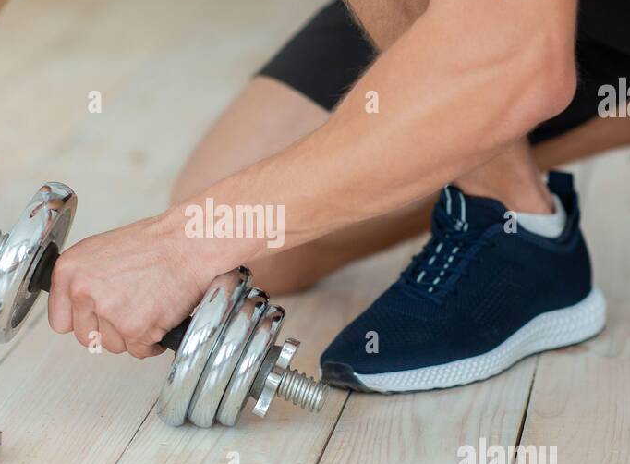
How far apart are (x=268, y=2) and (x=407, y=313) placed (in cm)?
189

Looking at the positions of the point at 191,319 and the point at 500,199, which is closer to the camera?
the point at 191,319

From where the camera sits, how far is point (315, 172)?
3.40 feet

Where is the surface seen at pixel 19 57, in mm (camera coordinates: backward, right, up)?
(-2532, -524, 310)

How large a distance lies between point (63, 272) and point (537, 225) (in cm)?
48

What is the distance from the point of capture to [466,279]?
132 cm

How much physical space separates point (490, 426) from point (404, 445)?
0.09 meters

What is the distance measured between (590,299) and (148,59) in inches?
52.8

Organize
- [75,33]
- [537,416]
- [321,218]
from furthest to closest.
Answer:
1. [75,33]
2. [537,416]
3. [321,218]

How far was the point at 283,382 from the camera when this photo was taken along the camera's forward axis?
1.14m

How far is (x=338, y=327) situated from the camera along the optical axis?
4.77 ft

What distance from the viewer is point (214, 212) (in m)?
1.06

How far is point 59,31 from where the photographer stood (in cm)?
274

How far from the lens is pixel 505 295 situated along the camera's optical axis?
1.33 metres

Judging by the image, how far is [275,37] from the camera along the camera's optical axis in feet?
9.14

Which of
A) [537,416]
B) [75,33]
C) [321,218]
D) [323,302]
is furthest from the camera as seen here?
[75,33]

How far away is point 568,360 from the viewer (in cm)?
137

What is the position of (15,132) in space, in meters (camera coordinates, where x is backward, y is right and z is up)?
(-2.10, -0.44, 0.15)

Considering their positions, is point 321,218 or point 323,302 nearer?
point 321,218

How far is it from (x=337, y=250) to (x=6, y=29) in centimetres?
142

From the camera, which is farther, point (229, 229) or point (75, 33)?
point (75, 33)

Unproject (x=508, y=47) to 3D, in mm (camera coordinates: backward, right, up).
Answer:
(-981, 130, 124)

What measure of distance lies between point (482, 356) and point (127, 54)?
146 centimetres
